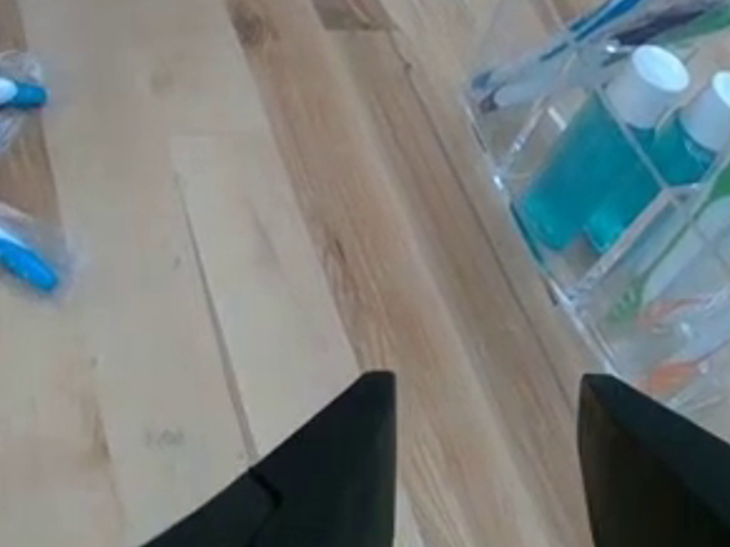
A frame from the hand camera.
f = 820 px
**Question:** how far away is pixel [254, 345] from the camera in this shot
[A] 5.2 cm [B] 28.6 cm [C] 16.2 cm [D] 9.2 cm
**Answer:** [B]

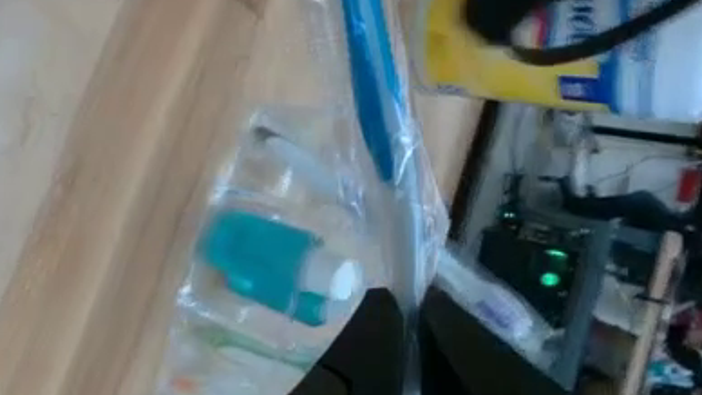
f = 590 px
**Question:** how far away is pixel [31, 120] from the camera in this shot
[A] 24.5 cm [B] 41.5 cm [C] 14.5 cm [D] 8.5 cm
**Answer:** [A]

